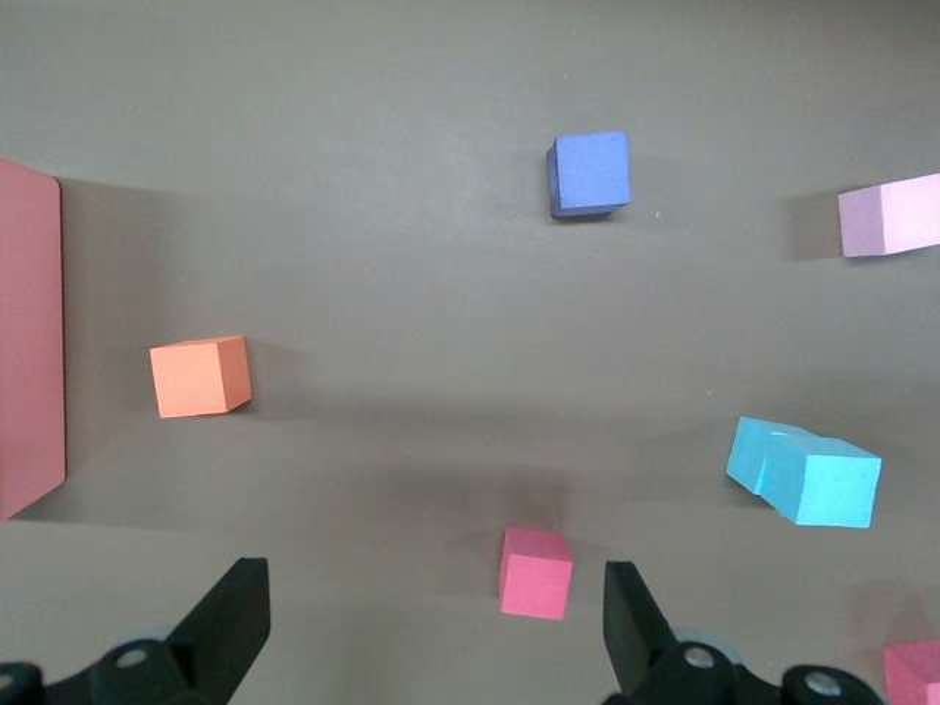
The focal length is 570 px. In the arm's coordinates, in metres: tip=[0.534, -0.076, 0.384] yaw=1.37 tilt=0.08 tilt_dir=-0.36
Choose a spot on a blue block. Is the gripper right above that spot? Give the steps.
Blue block: at (589, 165)
Spot straight below the gripper: (469, 356)
Error right in the image ≈ 0.105 m
Error up in the image ≈ 0.167 m
Image right, in the arm's axes = (cos(yaw), sin(yaw)) = (cos(1.37), sin(1.37)) = (0.199, 0.980)
Image up, in the arm's axes = (-sin(yaw), cos(yaw)) = (-0.980, 0.199)
Move = error right × image right + error up × image up = 0.105 × (0.199, 0.980) + 0.167 × (-0.980, 0.199) = (-0.143, 0.136) m
New position = tip + move = (0.534, -0.076) + (-0.143, 0.136) = (0.391, 0.060) m
Length of the move = √((-0.143)² + 0.136²) = 0.197 m
Lined up (within 0.02 m)? 0.197 ≥ 0.02, so no
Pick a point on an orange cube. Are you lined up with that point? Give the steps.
Orange cube: at (200, 375)
Spot straight below the gripper: (469, 356)
Error right in the image ≈ -0.232 m
Error up in the image ≈ -0.001 m
Image right, in the arm's axes = (cos(yaw), sin(yaw)) = (cos(1.37), sin(1.37)) = (0.199, 0.980)
Image up, in the arm's axes = (-sin(yaw), cos(yaw)) = (-0.980, 0.199)
Move = error right × image right + error up × image up = -0.232 × (0.199, 0.980) + (-0.001) × (-0.980, 0.199) = (-0.045, -0.228) m
New position = tip + move = (0.534, -0.076) + (-0.045, -0.228) = (0.489, -0.304) m
Length of the move = √((-0.045)² + (-0.228)²) = 0.232 m
Lined up (within 0.02 m)? 0.232 ≥ 0.02, so no
